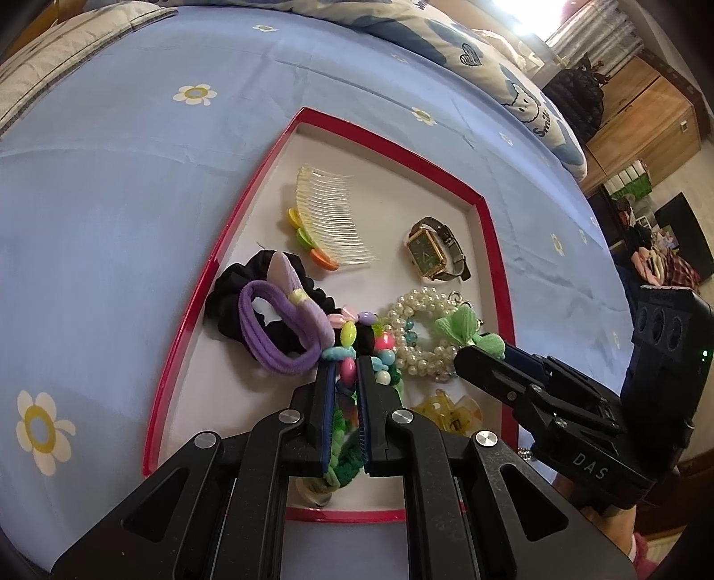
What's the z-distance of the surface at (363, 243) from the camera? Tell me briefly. The z-distance from the camera to the surface at (363, 243) is 197 millimetres.
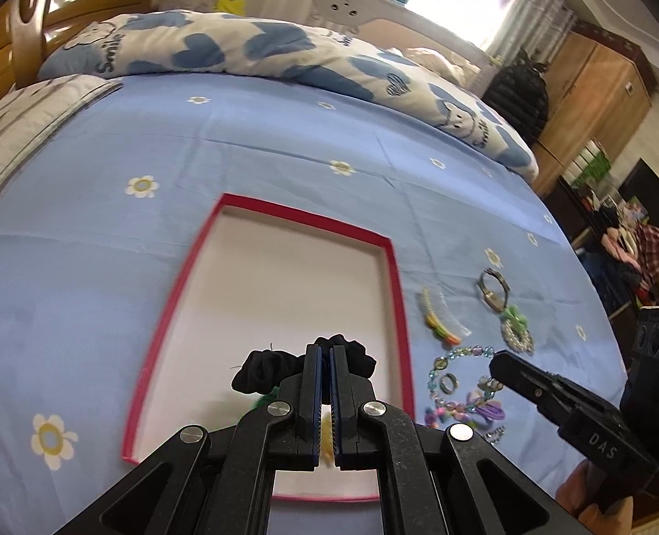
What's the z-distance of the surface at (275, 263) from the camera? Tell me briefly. The z-distance from the camera to the surface at (275, 263) is 292 millimetres.
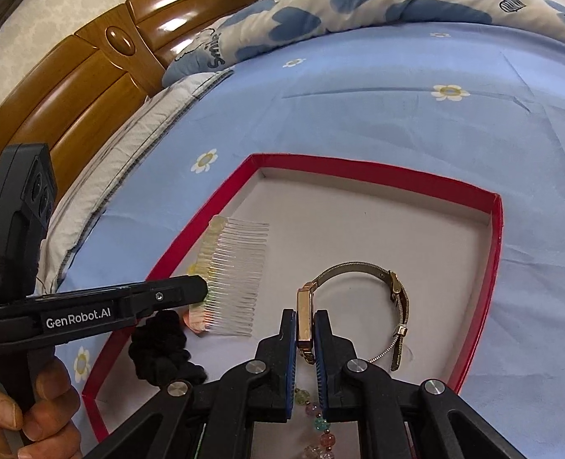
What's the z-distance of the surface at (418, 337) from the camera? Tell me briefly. The z-distance from the camera to the surface at (418, 337) is 108 millimetres.
